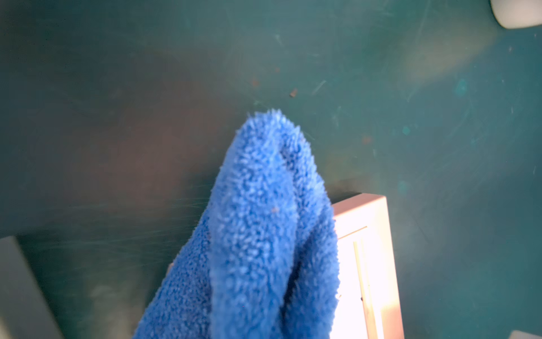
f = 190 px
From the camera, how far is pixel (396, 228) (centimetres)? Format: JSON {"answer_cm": 16.5}
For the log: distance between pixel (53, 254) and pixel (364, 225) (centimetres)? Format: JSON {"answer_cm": 17.5}
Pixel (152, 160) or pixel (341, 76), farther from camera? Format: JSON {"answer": "pixel (341, 76)"}
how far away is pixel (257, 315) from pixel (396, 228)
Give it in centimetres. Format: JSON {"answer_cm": 15.8}
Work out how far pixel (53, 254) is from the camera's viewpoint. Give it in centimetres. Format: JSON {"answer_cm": 9.2}
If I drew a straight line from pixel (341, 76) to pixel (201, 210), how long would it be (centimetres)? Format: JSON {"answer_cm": 12.9}
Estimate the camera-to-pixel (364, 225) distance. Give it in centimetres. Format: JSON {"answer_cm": 13.1}
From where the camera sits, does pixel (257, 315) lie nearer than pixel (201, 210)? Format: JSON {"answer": true}
